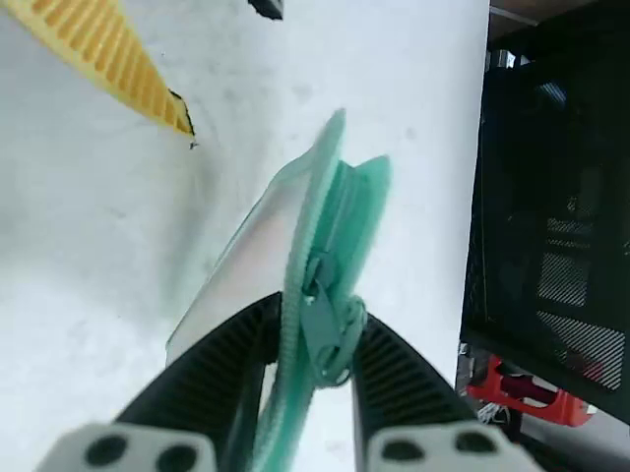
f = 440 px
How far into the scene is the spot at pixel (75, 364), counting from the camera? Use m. roughly 0.287 m
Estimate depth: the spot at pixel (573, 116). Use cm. roughly 59.9 cm
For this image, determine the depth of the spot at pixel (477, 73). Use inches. roughly 20.4 in
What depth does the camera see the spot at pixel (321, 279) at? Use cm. roughly 12.6 cm
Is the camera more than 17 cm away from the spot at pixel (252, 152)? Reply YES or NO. YES
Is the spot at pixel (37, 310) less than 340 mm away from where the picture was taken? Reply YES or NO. YES
